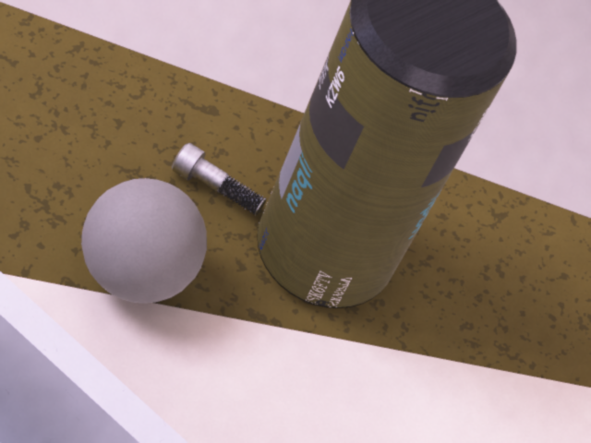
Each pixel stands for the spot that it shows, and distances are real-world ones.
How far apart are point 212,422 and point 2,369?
0.288ft

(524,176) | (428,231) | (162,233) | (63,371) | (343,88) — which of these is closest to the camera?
(63,371)

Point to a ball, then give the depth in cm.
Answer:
[144,241], 48.7 cm

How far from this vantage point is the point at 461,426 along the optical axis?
0.523m

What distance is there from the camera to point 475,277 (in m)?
0.564

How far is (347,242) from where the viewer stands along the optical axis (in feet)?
1.639

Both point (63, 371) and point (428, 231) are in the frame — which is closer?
point (63, 371)

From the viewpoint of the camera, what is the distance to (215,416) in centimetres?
50.2

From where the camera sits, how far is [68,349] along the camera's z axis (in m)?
0.418

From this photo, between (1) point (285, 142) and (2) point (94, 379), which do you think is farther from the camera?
(1) point (285, 142)

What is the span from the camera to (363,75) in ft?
1.447

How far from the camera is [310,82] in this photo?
4.832 ft

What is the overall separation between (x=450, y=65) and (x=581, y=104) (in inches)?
45.02

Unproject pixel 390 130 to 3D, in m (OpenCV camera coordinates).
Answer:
(0.029, -0.028, 0.450)

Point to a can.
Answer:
(380, 142)

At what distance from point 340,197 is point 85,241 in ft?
0.288

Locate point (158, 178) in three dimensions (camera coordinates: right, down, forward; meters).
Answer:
(-0.051, -0.016, 0.553)

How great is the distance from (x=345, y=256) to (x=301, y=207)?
0.023 metres

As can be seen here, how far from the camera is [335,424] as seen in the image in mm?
512
